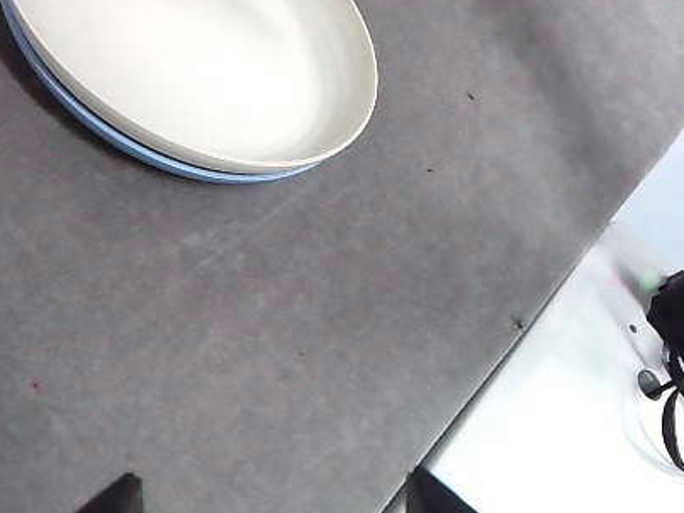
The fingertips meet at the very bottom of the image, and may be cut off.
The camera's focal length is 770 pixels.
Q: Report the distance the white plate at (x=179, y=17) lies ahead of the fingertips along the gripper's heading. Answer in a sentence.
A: The white plate lies ahead of the gripper tips, along the gripper axis, by 0.338 meters.
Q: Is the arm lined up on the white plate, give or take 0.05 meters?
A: no
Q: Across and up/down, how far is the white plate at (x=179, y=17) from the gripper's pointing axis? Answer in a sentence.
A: To center the white plate at (x=179, y=17) on the tool axis, the gripper moves 0.054 meters left and 0.072 meters up.
